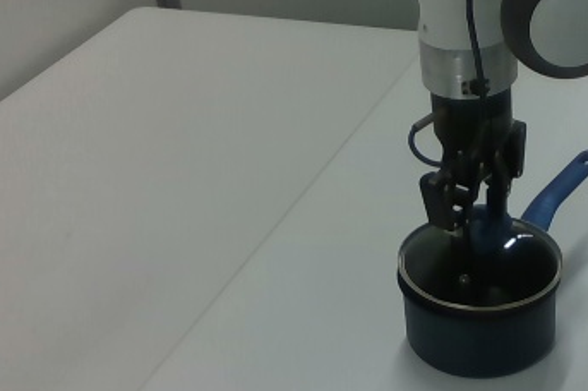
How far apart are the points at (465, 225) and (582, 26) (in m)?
0.282
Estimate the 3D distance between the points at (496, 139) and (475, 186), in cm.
5.5
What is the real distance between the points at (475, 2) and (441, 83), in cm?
8.2
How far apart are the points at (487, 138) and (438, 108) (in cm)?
5.2
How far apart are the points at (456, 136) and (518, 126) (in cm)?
10.3
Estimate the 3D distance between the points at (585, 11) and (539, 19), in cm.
3.4
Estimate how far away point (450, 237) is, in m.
1.020
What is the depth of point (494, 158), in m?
0.992
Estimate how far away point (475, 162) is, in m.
0.976
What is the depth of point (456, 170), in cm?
96.4
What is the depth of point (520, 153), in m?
1.036
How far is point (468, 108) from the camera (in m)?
0.924
